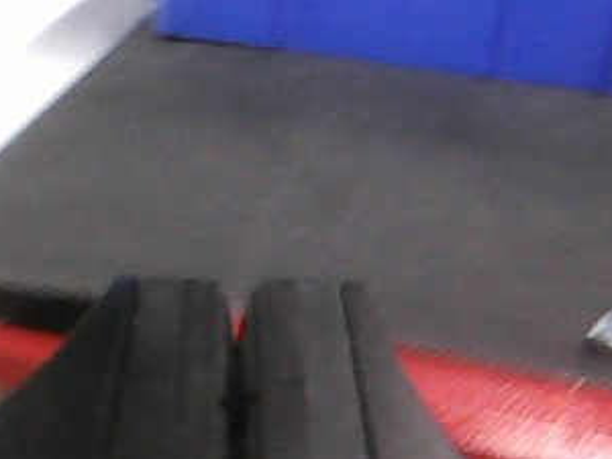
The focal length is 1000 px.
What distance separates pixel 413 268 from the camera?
0.424 metres

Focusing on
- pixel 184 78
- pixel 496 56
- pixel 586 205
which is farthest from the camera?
pixel 496 56

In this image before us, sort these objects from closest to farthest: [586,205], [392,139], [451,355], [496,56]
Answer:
[451,355], [586,205], [392,139], [496,56]

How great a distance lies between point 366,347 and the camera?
10.8 centimetres

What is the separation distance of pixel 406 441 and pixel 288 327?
0.069ft

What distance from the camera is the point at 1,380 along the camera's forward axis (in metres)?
0.355

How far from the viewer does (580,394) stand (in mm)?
340

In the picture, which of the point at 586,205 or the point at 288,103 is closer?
the point at 586,205

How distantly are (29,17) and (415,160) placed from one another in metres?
0.323

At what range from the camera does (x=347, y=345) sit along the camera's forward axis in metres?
0.107

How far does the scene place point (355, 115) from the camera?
1.832 ft

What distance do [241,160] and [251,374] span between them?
1.304 feet

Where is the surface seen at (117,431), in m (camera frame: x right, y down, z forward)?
(-0.016, 0.017, 0.089)

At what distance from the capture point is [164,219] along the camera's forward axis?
0.436m

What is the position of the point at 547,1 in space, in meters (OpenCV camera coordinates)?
(0.142, -0.135, 0.600)

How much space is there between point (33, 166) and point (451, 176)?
20.3 cm

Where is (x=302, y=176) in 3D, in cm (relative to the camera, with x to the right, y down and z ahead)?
(-0.1, -2.6, 48.5)

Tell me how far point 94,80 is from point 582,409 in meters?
0.344

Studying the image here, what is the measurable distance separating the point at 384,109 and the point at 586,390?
26.0 cm

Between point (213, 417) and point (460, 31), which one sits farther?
point (460, 31)

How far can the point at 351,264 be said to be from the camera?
16.47 inches

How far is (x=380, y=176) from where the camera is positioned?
1.620 feet

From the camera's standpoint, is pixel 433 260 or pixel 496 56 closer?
pixel 433 260
